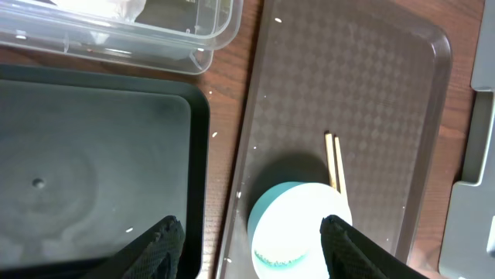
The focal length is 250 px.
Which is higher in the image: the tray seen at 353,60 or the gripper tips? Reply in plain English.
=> The tray seen at 353,60 is higher in the image.
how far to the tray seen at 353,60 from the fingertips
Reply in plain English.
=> The gap from the gripper tips to the tray seen at 353,60 is around 29 centimetres.
